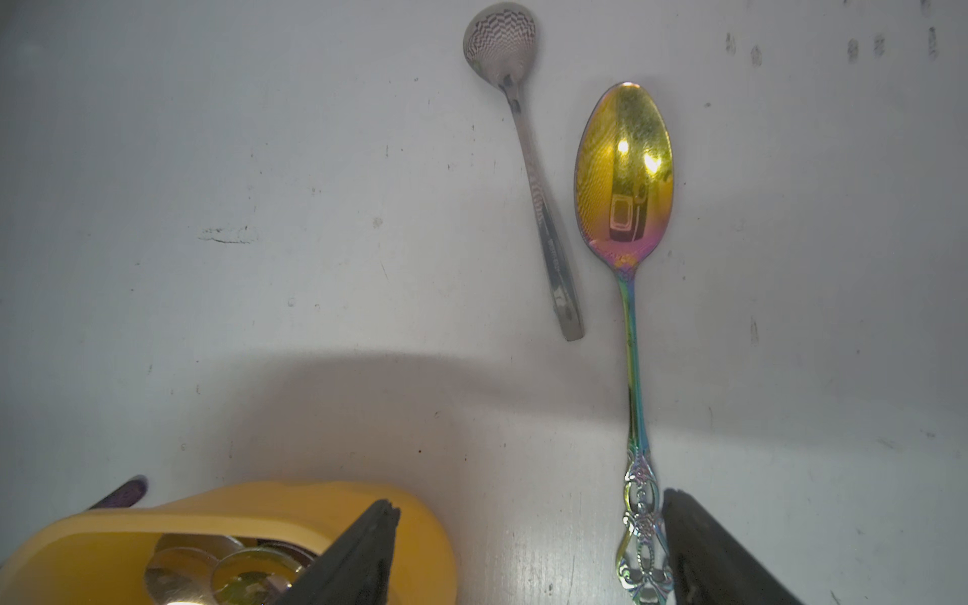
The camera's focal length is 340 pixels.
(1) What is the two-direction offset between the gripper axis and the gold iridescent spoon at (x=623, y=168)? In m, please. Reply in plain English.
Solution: The in-plane displacement from the gripper axis to the gold iridescent spoon at (x=623, y=168) amounts to 0.048 m to the right and 0.076 m up.
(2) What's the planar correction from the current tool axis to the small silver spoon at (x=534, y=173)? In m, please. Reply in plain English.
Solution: The sideways and vertical offset from the gripper's axis to the small silver spoon at (x=534, y=173) is 0.011 m to the right and 0.072 m up.
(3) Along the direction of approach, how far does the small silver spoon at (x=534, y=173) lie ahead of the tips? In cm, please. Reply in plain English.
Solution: Along where the gripper points, the separation between its tips and the small silver spoon at (x=534, y=173) is 12.1 cm.
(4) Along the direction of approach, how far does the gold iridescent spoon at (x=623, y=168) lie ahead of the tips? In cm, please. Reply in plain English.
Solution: To be level with the gold iridescent spoon at (x=623, y=168), the gripper must still advance 9.6 cm.
